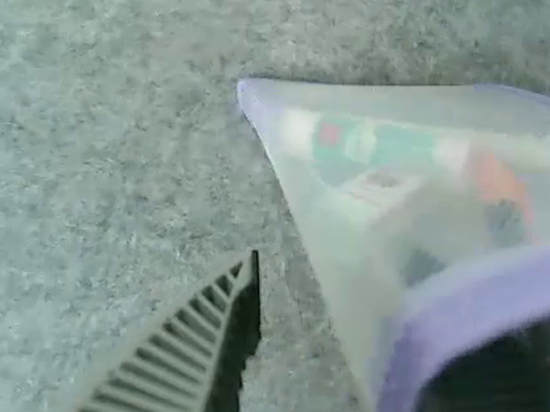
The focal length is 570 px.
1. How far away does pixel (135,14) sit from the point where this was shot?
Its depth is about 10.8 inches.
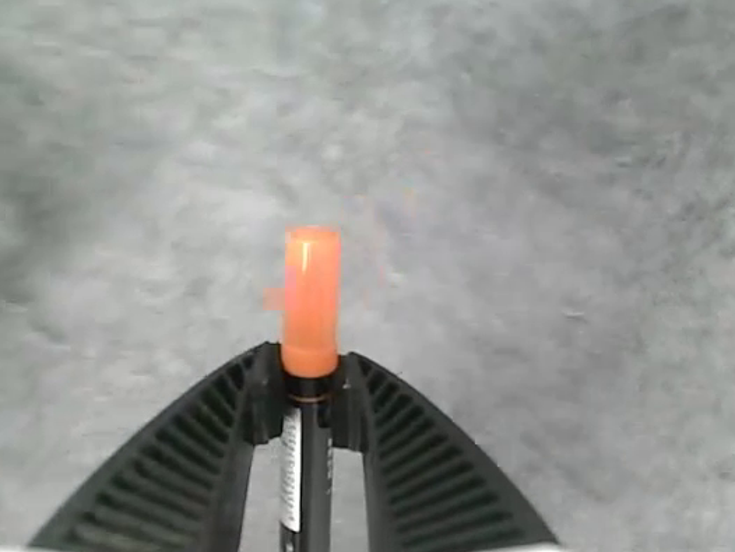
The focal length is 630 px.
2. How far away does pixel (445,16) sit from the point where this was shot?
Its depth is about 8.6 inches.
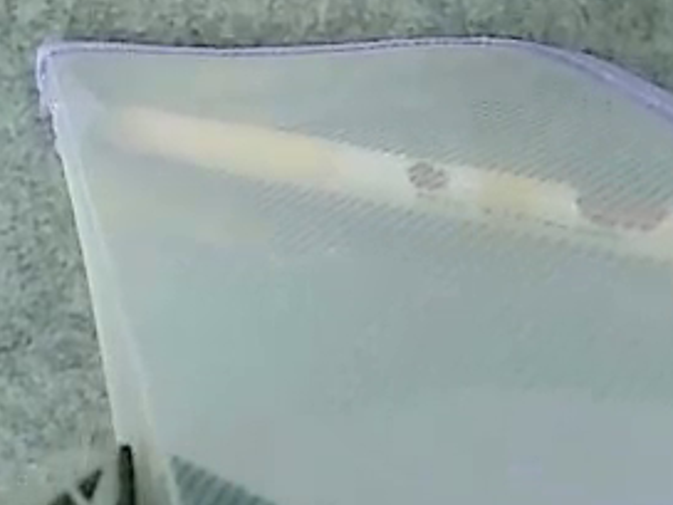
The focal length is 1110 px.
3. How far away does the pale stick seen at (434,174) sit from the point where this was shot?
Its depth is about 9.5 inches.
